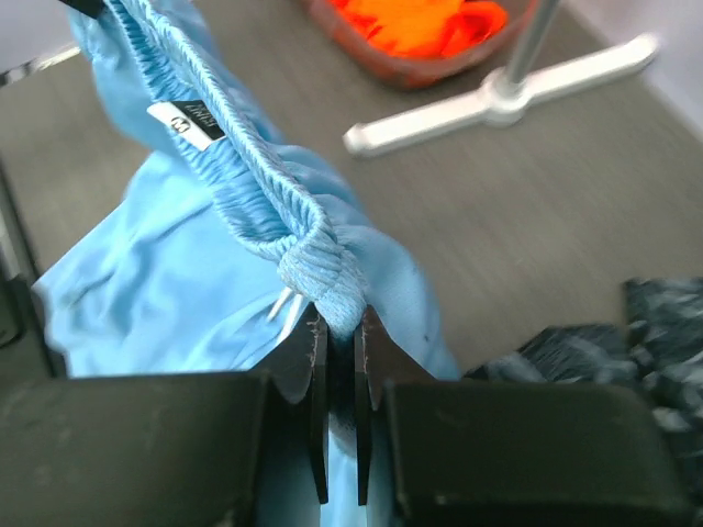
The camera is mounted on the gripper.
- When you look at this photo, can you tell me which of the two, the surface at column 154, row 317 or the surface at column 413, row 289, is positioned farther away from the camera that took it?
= surface at column 154, row 317
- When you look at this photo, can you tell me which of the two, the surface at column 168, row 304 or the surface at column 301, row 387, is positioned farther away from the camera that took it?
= surface at column 168, row 304
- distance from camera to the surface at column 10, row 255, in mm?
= 465
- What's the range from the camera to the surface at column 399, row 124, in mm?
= 472
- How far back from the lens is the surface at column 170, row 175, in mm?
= 452
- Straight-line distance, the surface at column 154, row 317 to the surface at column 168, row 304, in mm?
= 19
